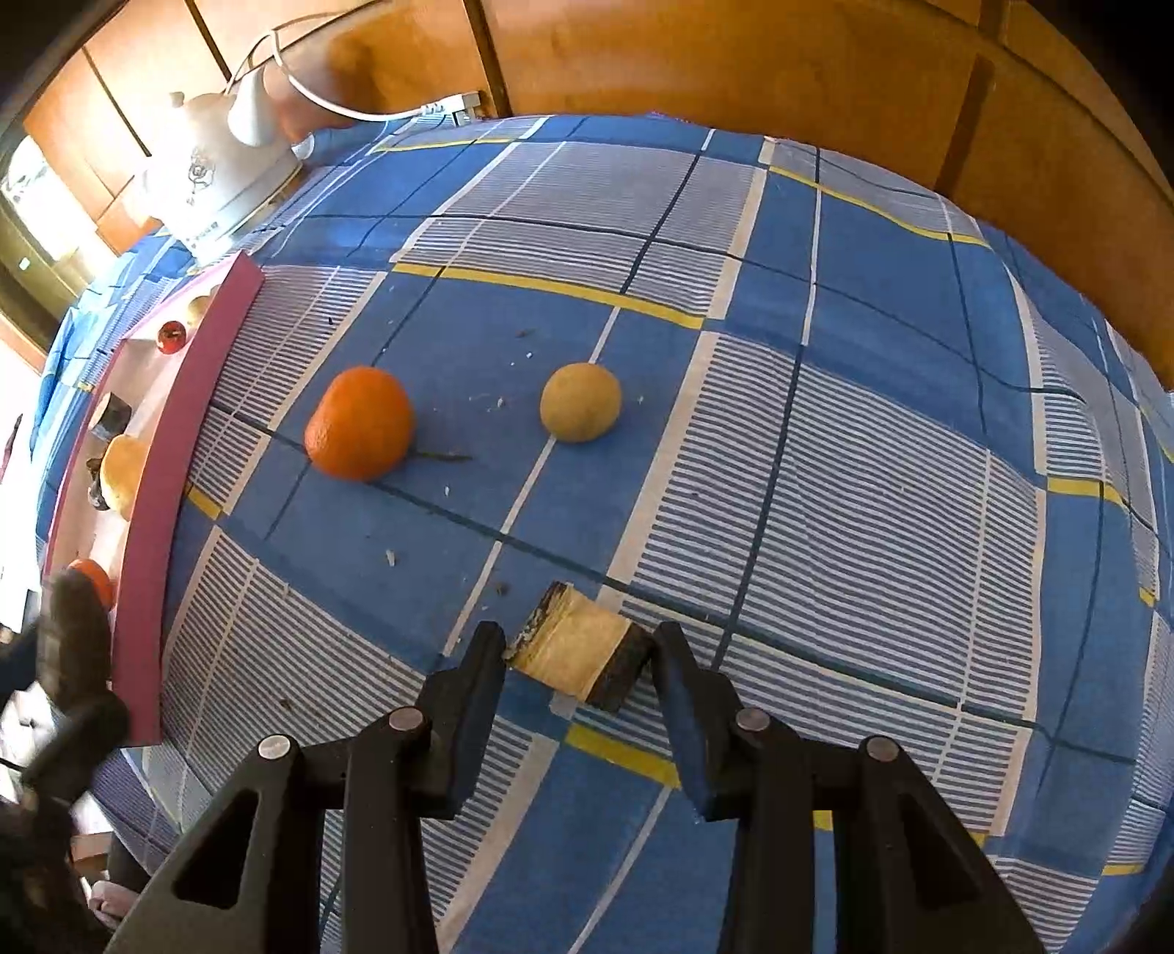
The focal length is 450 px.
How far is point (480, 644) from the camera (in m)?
0.10
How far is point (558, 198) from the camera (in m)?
0.21
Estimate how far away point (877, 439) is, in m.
0.14
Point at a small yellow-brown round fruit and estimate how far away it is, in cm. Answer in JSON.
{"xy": [579, 402], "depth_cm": 13.9}
